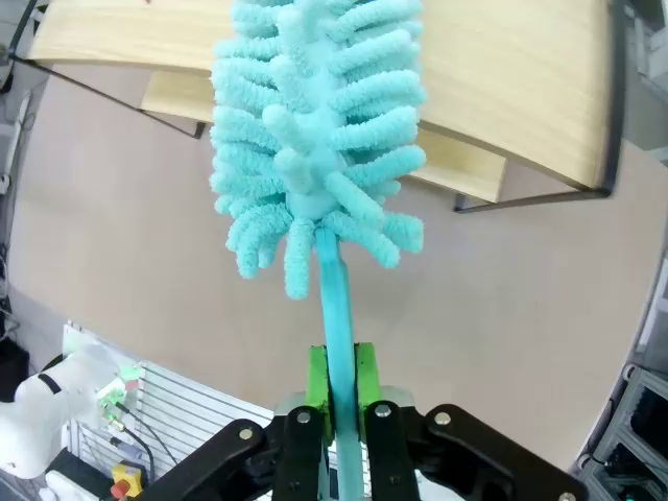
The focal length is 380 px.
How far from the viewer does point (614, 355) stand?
0.408 meters

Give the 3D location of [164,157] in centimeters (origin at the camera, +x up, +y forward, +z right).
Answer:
(15.3, 51.0, -23.4)

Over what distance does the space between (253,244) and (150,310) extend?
0.525 meters

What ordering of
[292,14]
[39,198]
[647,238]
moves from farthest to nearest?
1. [39,198]
2. [647,238]
3. [292,14]

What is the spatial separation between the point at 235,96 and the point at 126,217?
523 millimetres

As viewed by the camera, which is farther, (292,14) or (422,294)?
(422,294)

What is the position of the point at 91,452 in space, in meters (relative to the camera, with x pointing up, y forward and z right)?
(-0.462, 0.716, -0.563)

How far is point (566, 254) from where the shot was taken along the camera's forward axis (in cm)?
42.8

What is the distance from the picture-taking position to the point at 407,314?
48.7 centimetres

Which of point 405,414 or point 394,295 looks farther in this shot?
point 394,295

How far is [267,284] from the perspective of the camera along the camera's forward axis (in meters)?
0.521

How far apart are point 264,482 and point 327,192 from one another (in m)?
0.085

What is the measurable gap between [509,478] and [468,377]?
0.440 m

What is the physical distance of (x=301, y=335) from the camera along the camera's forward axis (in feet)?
1.711

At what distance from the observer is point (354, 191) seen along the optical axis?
10.6 centimetres

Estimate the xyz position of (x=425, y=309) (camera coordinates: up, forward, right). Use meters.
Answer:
(-0.062, 0.480, 0.132)

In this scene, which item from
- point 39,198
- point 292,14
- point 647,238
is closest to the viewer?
point 292,14

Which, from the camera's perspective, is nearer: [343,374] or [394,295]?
[343,374]

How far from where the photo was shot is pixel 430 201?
469 millimetres

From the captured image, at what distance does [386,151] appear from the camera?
0.361ft

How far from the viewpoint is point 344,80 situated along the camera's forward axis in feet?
0.356

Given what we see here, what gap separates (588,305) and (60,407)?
2.886ft

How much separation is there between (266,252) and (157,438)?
0.750 meters
